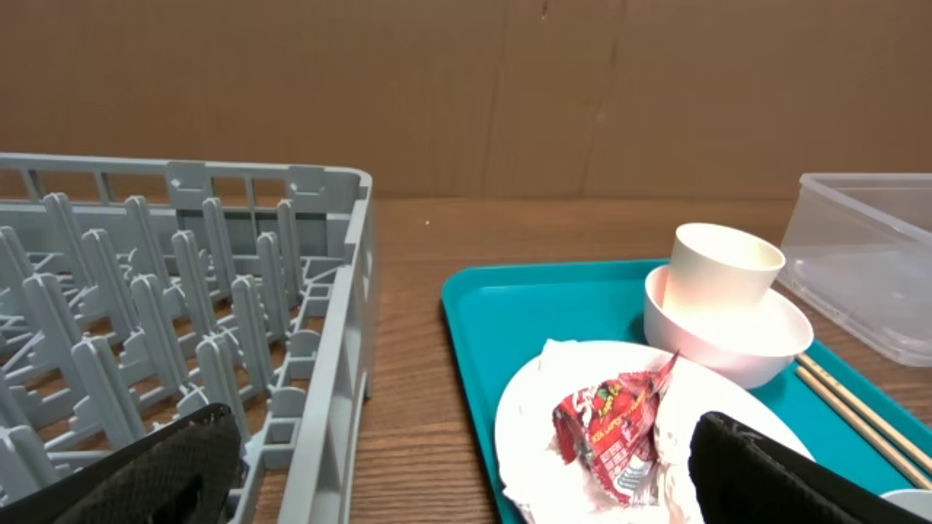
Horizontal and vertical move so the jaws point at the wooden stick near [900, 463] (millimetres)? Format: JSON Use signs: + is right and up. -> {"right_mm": 275, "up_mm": -172}
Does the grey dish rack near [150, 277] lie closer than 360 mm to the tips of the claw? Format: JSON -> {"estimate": true}
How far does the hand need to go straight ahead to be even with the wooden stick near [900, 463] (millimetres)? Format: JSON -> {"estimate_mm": 141}
